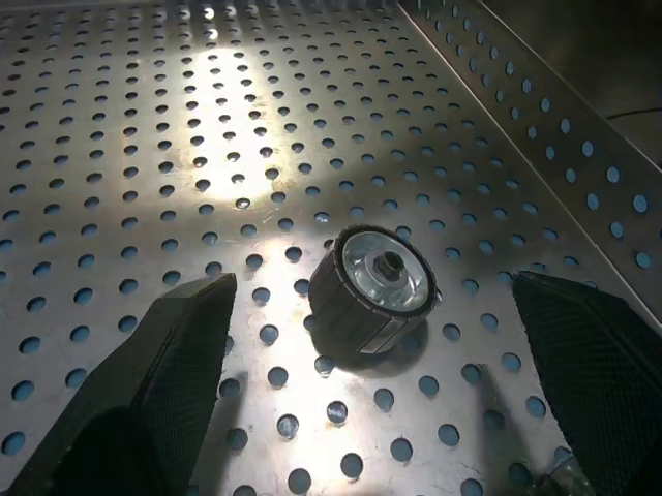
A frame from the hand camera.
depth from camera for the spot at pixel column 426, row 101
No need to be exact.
That's 0.22 metres.
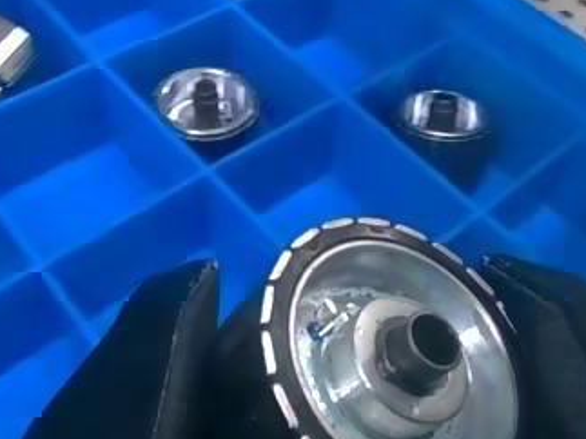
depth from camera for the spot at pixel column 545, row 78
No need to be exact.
That's 0.22 metres.
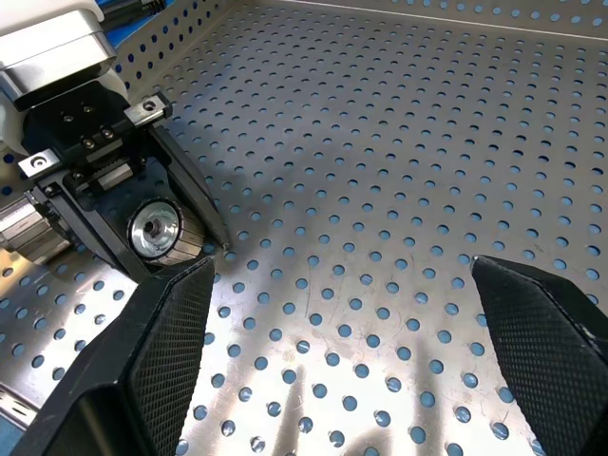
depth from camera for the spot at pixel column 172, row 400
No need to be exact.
That's 0.07 metres.
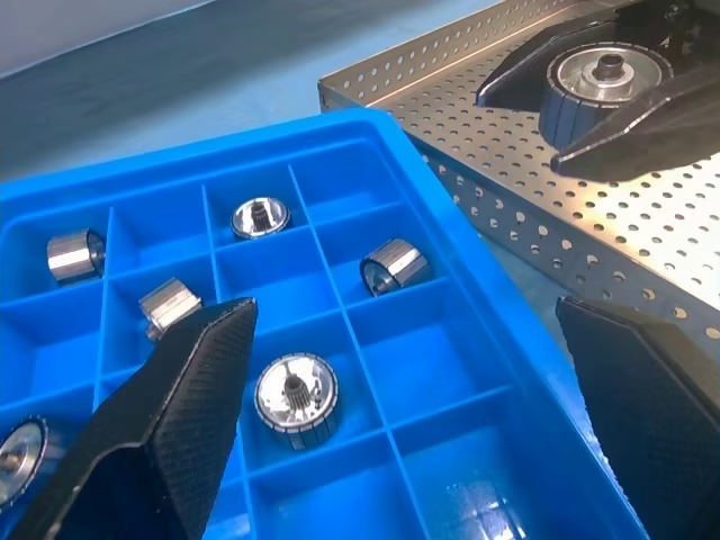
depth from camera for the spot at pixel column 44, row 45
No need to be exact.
That's 0.45 metres.
